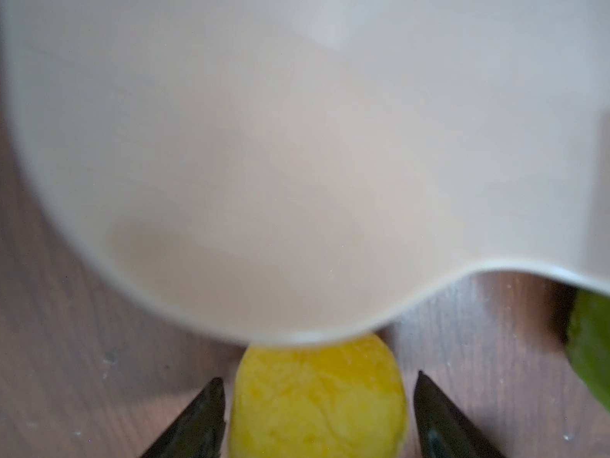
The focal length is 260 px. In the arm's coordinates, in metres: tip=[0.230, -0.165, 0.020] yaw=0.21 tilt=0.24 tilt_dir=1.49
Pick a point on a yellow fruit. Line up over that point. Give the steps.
Yellow fruit: pixel (318, 404)
Going straight down, the gripper lands at: (318, 366)
Offset right in the picture ≈ -0.002 m
Offset up in the picture ≈ 0.018 m, ignoring height (the point only appears below the landing spot because of the viewpoint)
Picture right, in the arm's axes = (cos(yaw), sin(yaw)) = (cos(0.21), sin(0.21)) = (0.978, 0.208)
Picture up, in the arm's axes = (-sin(yaw), cos(yaw)) = (-0.208, 0.978)
Move = offset right × picture right + offset up × picture up = -0.002 × (0.978, 0.208) + 0.018 × (-0.208, 0.978) = (-0.006, 0.017) m
Goal = tip + move = (0.230, -0.165) + (-0.006, 0.017) = (0.224, -0.148) m
Length of the move = √((-0.006)² + 0.017²) = 0.018 m
Already lined up (within 0.02 m)? 0.018 < 0.02, so yes
